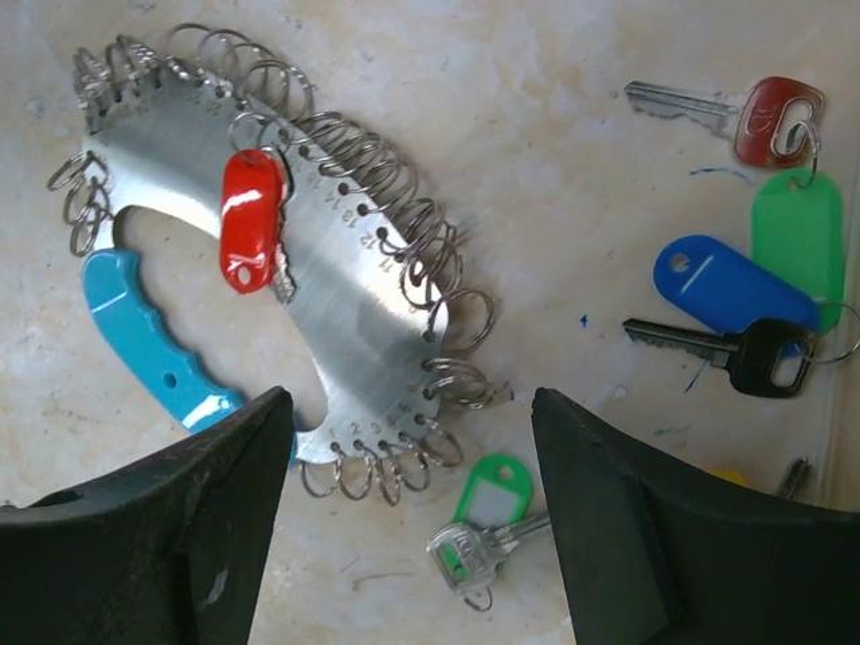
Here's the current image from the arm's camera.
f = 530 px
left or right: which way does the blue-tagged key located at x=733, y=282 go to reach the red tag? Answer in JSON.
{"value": "left"}
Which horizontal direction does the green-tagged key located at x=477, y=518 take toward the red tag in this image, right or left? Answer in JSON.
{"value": "left"}
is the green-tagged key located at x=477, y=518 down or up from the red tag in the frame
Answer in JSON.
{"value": "down"}
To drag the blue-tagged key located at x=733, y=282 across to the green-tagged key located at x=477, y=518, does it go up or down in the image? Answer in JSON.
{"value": "down"}
